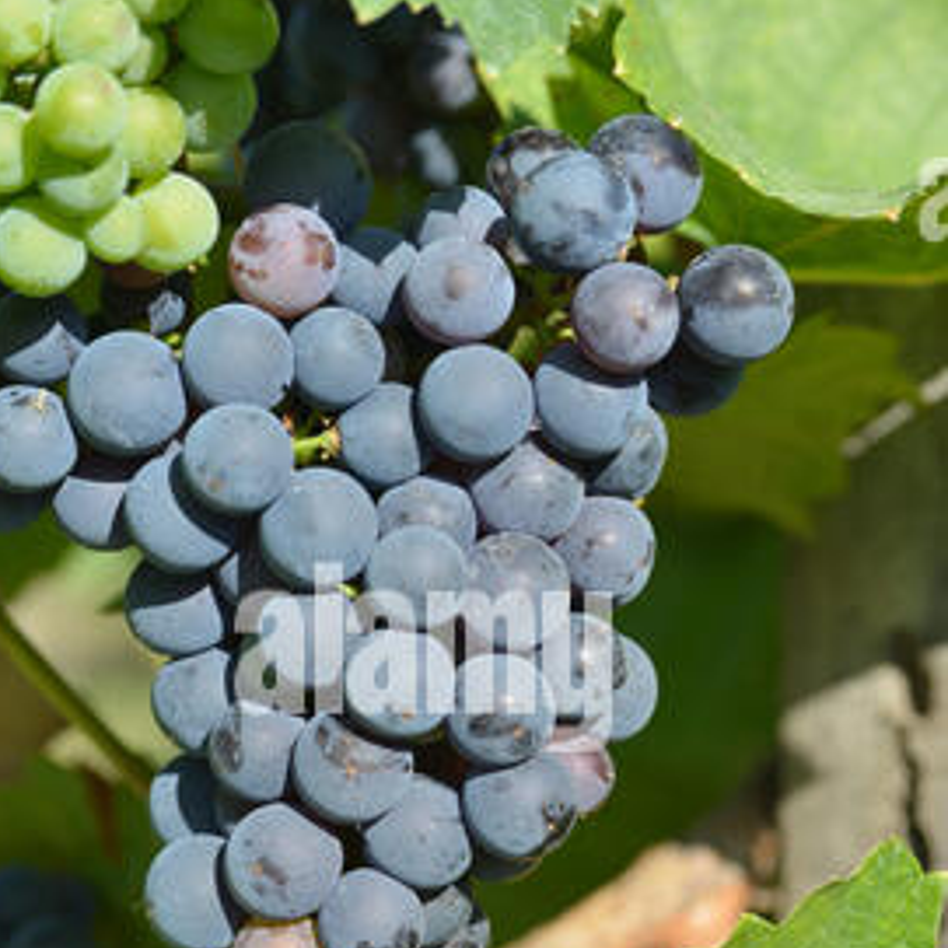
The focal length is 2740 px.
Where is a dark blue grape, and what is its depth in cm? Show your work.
Location: (571, 211)
Edges: (512, 229), (631, 194)
Size in pixels = sqrt((631 - 512)**2 + (229 - 194)**2) = 124 px
Actual size ~ 1.5 cm
Distance from the camera = focal length * actual size / size in pixels = 2740 * 1.5 / 124 = 33.1 cm
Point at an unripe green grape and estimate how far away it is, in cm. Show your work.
Location: (229, 26)
Edges: (190, 1), (271, 54)
Size in pixels = sqrt((271 - 190)**2 + (54 - 1)**2) = 97 px
Actual size ~ 1.2 cm
Distance from the camera = focal length * actual size / size in pixels = 2740 * 1.2 / 97 = 33.9 cm
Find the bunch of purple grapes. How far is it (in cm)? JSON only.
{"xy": [369, 557], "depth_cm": 34.3}
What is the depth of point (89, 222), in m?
0.336
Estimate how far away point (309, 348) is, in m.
0.343
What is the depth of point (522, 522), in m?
0.348
